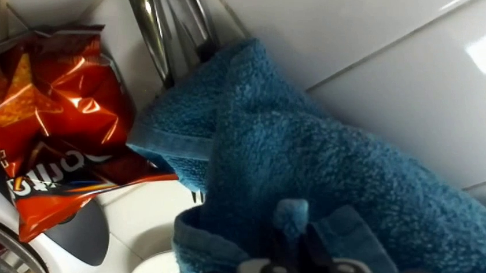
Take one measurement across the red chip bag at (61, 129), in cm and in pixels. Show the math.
Real size ~ 10.6 cm
Opposite edges: (18, 36), (93, 197)
Apparent size = sqrt((93 - 18)**2 + (197 - 36)**2) = 178 px
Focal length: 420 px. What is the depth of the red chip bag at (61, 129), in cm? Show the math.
Distance from the camera = focal length * real size / apparent size = 420 * 10.6 / 178 = 25.0 cm
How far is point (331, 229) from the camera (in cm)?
16.8
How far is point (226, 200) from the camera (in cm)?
18.0
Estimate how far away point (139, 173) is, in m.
0.277
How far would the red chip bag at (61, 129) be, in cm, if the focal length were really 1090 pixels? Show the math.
Distance from the camera = focal length * real size / apparent size = 1090 * 10.6 / 178 = 64.9 cm
